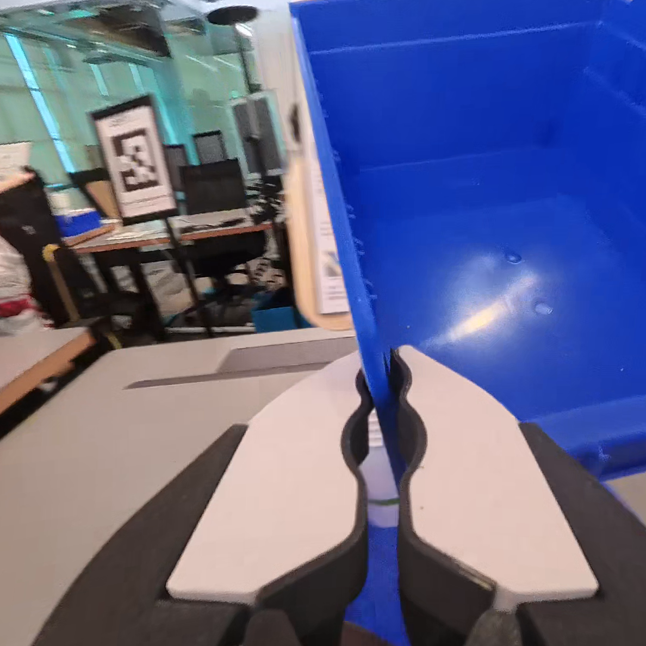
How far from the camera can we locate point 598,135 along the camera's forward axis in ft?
0.991

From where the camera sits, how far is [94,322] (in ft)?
4.539

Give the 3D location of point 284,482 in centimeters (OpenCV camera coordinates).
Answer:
(-0.6, 3.0, 7.9)

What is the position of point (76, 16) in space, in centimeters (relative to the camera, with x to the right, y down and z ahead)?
(-252.4, -321.3, 579.0)

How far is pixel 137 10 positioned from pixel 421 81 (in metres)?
6.662

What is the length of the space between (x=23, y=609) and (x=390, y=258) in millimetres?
440

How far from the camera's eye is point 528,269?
0.253 m

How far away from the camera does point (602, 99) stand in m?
0.297

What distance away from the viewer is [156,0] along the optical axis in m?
5.351

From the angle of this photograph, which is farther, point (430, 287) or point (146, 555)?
point (430, 287)

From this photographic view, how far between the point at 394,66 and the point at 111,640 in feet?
1.110

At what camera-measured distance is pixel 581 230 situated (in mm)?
269

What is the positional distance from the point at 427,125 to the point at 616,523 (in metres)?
0.326

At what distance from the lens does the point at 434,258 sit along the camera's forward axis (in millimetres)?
274

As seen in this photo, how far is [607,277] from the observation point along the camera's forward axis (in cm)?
23.6

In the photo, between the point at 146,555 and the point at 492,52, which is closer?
the point at 146,555
